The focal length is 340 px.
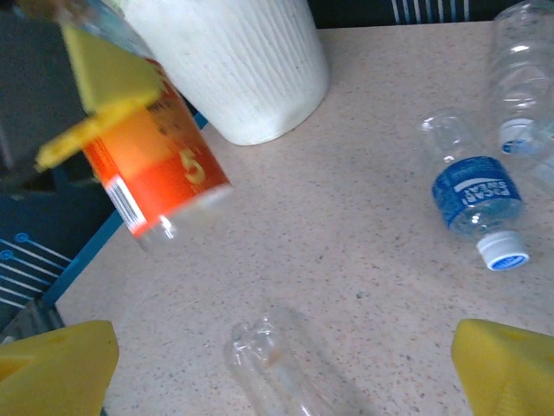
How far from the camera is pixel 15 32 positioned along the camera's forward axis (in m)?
0.128

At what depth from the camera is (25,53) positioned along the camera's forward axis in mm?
129

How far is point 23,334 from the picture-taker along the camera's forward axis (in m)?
0.573

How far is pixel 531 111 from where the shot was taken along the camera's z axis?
323 millimetres

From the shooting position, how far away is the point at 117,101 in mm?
140

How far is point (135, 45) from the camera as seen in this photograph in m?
0.170

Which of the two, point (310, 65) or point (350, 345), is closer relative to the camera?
point (350, 345)

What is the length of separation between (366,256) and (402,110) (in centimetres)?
21.4

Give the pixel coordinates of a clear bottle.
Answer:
(285, 364)

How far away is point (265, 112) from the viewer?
0.494 meters

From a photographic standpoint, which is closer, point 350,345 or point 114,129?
point 114,129

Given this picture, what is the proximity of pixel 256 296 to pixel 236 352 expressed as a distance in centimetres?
6.4

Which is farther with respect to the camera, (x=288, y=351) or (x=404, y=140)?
(x=404, y=140)

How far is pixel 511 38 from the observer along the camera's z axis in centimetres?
34.5

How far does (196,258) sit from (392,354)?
0.945ft

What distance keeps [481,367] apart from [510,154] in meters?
0.335

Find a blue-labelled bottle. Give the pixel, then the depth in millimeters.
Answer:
(475, 199), 275 millimeters

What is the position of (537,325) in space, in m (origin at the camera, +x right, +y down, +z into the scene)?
(0.201, 0.088, 0.260)

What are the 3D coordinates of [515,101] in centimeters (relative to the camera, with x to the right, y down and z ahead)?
(23.0, -10.6, 32.5)
